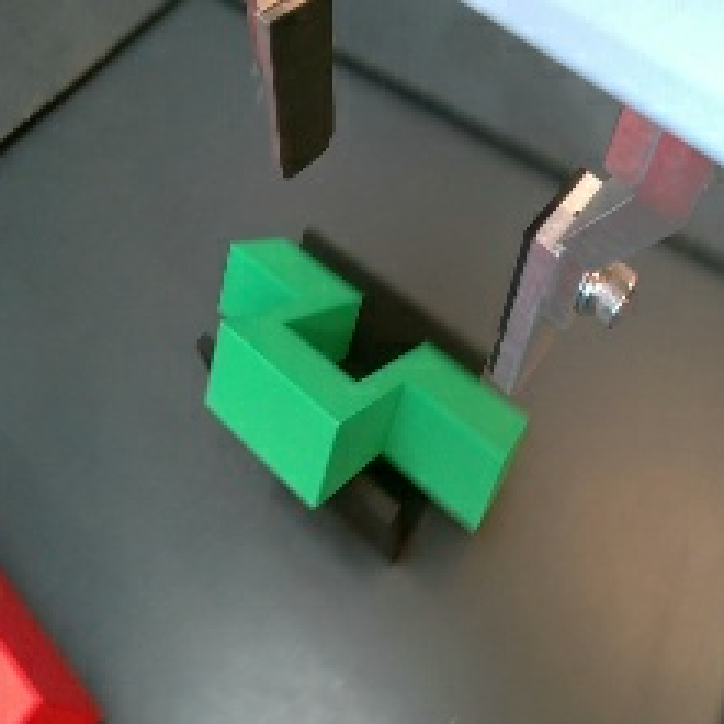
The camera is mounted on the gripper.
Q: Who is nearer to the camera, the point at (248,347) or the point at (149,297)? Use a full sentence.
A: When the point at (248,347) and the point at (149,297) are compared by distance to the camera, the closer is the point at (248,347).
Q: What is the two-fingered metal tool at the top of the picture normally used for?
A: It is normally used for grasping and moving objects.
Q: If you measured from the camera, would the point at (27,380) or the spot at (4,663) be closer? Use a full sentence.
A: Of the point at (27,380) and the spot at (4,663), the shallower in depth is the spot at (4,663).
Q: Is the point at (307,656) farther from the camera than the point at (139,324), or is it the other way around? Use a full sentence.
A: Depth comparison of the point at (307,656) and the point at (139,324): the farther is the point at (139,324).
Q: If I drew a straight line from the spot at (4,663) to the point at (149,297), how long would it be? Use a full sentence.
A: The distance separating the spot at (4,663) and the point at (149,297) is roughly 7.2 inches.
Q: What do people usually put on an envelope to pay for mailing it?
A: A postage stamp
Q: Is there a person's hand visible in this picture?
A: No, there is no hand in view.
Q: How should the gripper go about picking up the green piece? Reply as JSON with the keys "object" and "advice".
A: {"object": "green piece", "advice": "Line the fingers up with two opposite sides, close gently, and lift straight up."}
